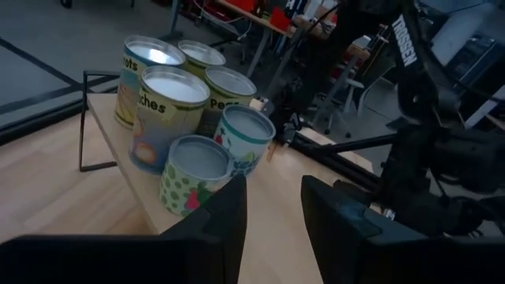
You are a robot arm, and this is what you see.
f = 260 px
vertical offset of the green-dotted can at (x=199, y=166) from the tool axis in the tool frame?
The gripper should go 4.8 cm down.

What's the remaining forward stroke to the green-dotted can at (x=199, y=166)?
12.7 cm along the approach axis.

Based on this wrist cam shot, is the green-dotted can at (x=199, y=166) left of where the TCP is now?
Yes.

